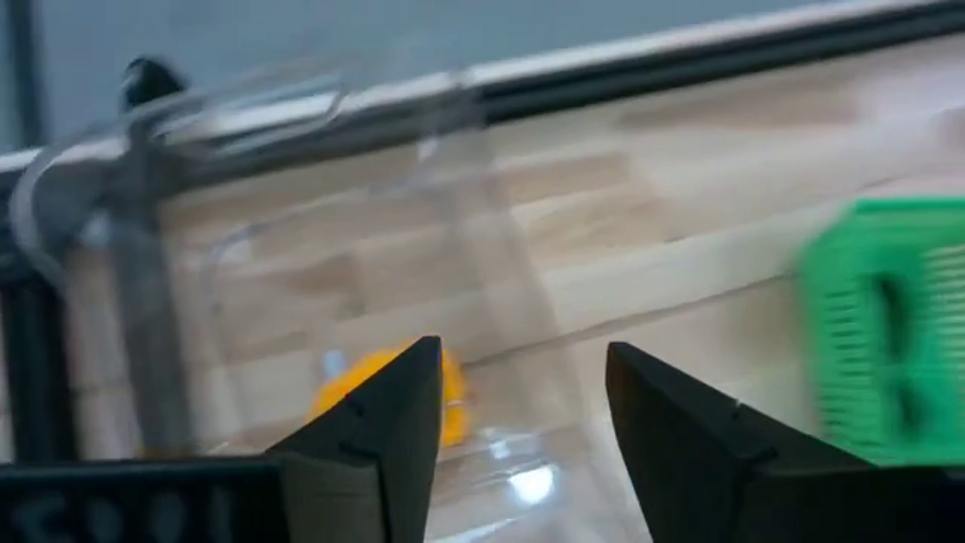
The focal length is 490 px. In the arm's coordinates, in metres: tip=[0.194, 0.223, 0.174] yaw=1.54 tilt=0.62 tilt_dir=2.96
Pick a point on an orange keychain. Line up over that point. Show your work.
Orange keychain: pixel (454, 412)
Where the gripper would land: (474, 390)
Gap right in the image ≈ -0.012 m
Gap up in the image ≈ -0.012 m
Image right, in the arm's axes = (cos(yaw), sin(yaw)) = (cos(1.54), sin(1.54)) = (0.031, 1.000)
Image up, in the arm's axes = (-sin(yaw), cos(yaw)) = (-1.000, 0.031)
Move = gap right × image right + gap up × image up = -0.012 × (0.031, 1.000) + (-0.012) × (-1.000, 0.031) = (0.012, -0.012) m
Target = tip + move = (0.194, 0.223) + (0.012, -0.012) = (0.206, 0.211) m
Length of the move = √(0.012² + (-0.012)²) = 0.017 m
Lined up before the move (within 0.02 m)? 0.017 < 0.02, so yes
